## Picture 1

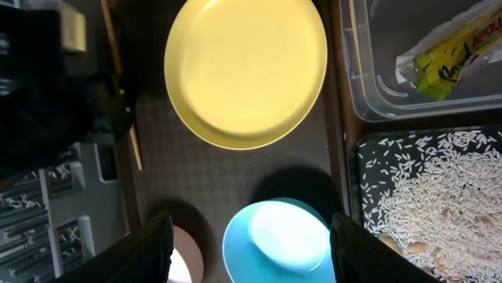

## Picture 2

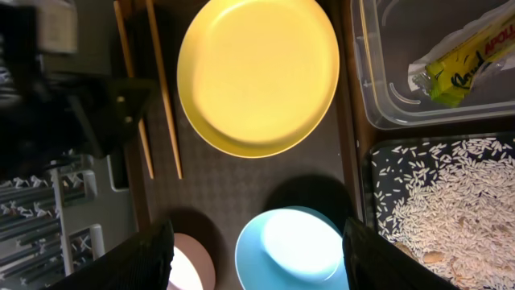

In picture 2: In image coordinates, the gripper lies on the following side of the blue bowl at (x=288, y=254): left.
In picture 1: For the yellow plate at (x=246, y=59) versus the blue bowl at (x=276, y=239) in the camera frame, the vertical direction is up.
